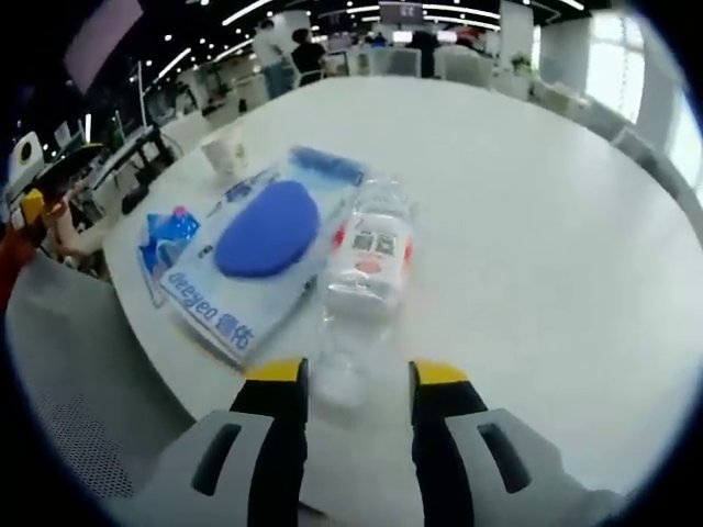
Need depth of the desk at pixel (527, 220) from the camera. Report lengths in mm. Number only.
204
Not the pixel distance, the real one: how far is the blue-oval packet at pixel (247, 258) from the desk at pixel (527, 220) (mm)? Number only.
281
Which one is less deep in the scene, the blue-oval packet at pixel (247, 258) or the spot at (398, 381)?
spot at (398, 381)
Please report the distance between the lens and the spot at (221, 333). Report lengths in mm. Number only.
139
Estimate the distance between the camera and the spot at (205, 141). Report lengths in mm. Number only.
269
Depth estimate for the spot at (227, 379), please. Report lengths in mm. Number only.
140
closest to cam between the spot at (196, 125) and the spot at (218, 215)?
spot at (218, 215)
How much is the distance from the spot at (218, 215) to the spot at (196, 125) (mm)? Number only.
2059
